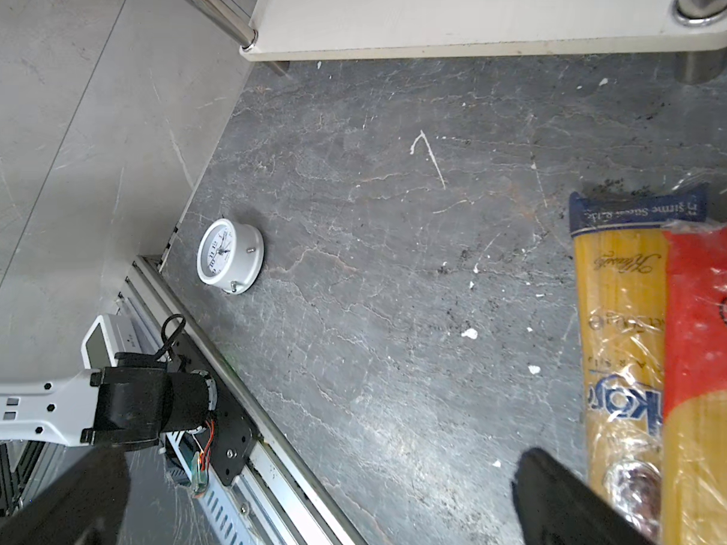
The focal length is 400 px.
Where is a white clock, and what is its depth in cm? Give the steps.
Position in the image: (231, 255)
Edges: (220, 288), (240, 224)
Size in the image = √((240 - 220)² + (288 - 224)²) = 67 px
Actual size ≈ 7.7 cm
Depth = focal length · actual size / size in the image = 400 · 7.7 / 67 = 46.0 cm
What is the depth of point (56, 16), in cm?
53.5
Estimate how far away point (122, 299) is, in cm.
71.8
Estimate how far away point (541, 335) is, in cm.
30.4
